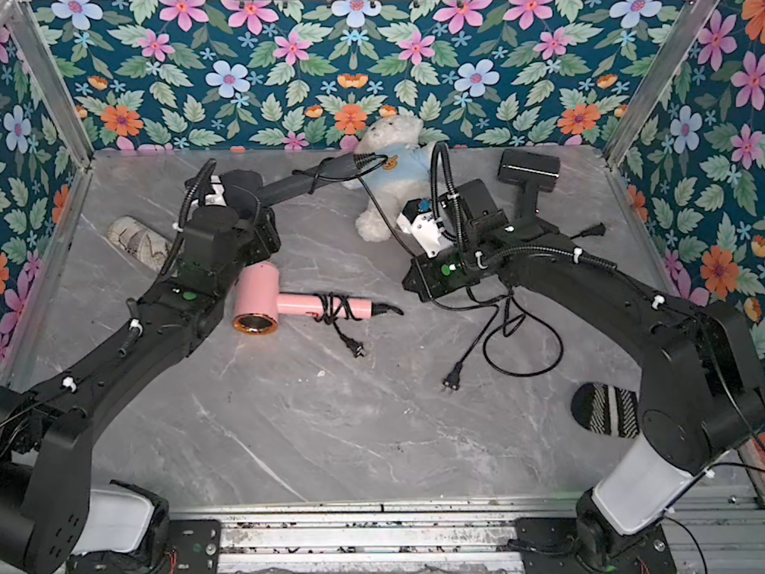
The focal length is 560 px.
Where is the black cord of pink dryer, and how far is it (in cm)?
(336, 306), 93.9 cm
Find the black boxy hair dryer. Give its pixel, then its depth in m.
(535, 172), 1.122 m
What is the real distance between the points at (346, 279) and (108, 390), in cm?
58.9
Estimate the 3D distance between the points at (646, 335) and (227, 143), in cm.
94.3
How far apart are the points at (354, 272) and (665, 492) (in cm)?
57.9
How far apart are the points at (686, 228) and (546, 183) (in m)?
0.261
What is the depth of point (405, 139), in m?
1.125
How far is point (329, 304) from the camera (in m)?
0.938
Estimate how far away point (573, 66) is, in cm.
109.8
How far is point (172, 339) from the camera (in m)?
0.581
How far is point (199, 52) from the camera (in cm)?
106.7
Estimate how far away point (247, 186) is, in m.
0.861
